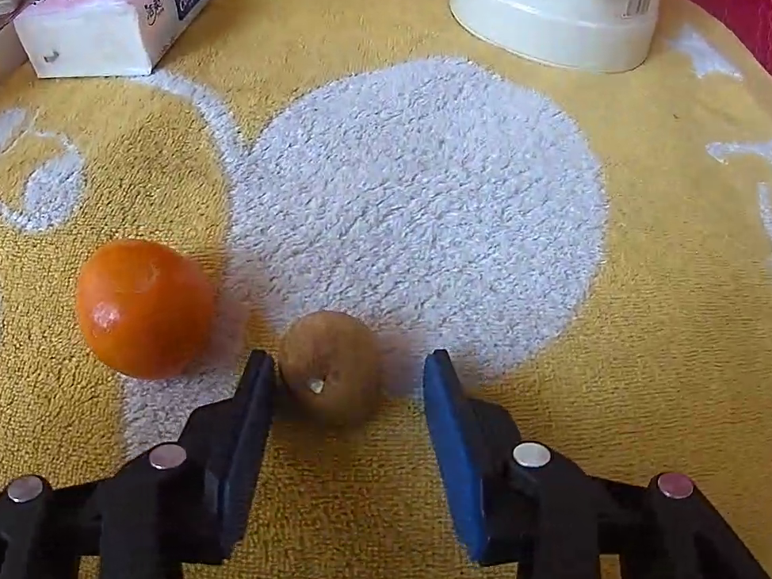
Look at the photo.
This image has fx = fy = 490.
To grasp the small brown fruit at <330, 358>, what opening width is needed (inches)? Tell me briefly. The small brown fruit at <330, 358> measures 0.9 inches across.
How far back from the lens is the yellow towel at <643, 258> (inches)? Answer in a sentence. Measured from the camera, the yellow towel at <643, 258> is 5.6 inches away.
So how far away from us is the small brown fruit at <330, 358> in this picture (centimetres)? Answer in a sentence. The z-distance from the camera to the small brown fruit at <330, 358> is 11.0 centimetres.
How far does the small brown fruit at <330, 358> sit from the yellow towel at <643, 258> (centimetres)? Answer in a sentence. A straight line from the yellow towel at <643, 258> to the small brown fruit at <330, 358> would be 11.1 centimetres long.
